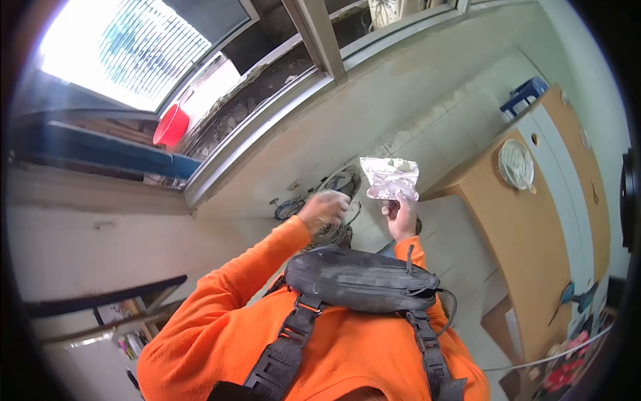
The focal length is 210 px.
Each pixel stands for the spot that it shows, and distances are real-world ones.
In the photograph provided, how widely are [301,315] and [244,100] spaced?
6.238 feet

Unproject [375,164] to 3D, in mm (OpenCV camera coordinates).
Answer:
(142, -95, 534)

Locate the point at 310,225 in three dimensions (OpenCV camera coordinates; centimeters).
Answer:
(-2.5, 5.2, 43.0)

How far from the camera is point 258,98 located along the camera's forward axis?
1.642 meters

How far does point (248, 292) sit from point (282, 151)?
53.1 centimetres

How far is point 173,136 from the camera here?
1.553 m

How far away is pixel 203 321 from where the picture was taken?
0.189m

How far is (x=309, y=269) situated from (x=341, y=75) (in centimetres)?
57.1

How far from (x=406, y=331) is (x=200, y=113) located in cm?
249.2

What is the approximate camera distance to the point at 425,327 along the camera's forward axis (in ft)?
0.690

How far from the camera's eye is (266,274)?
0.366 metres

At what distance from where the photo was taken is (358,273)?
270 millimetres

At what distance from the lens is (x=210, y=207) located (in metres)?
0.678

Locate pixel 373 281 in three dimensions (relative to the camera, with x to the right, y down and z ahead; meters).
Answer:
(0.071, 0.113, 0.264)

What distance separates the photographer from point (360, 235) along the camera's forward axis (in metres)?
1.280

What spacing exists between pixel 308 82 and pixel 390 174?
1.252 ft

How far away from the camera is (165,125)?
1.599 metres
